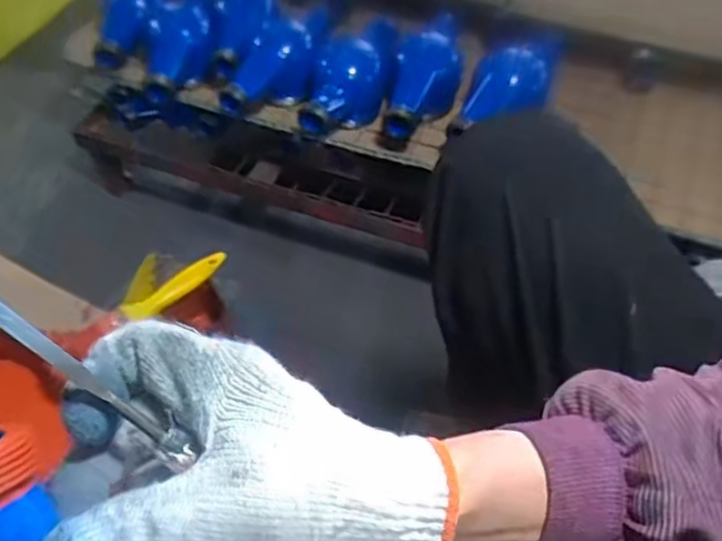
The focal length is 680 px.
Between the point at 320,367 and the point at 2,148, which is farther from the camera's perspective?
the point at 2,148

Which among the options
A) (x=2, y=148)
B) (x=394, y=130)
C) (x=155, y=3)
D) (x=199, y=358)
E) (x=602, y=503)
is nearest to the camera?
(x=199, y=358)

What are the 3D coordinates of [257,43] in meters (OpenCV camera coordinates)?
(-0.130, -0.285, 0.851)

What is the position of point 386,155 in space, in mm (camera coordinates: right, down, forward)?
(30, -139, 831)

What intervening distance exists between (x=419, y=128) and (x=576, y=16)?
0.775ft

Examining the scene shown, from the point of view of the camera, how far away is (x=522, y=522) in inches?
10.43

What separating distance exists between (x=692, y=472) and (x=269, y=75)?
0.711 metres

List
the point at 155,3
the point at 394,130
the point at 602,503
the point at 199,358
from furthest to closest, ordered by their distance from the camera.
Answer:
the point at 155,3 > the point at 394,130 > the point at 602,503 > the point at 199,358

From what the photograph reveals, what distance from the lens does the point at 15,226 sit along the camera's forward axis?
40.33 inches

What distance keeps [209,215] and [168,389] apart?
819 mm

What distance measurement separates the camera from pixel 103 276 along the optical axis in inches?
41.10

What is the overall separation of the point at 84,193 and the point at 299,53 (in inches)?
17.36

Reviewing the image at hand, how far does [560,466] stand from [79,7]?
3.906ft

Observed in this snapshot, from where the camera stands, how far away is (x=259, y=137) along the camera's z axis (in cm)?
90.4

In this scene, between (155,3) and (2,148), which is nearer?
(155,3)

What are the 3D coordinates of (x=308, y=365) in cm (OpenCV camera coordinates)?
(-6.7, 12.1, 85.6)

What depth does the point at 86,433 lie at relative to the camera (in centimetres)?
23.3

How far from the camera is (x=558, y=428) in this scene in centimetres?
28.6

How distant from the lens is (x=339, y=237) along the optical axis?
100.6cm

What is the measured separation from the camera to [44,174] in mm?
1050

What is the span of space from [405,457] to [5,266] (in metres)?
0.526

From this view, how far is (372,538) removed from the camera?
0.740ft

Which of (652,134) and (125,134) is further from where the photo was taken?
(125,134)
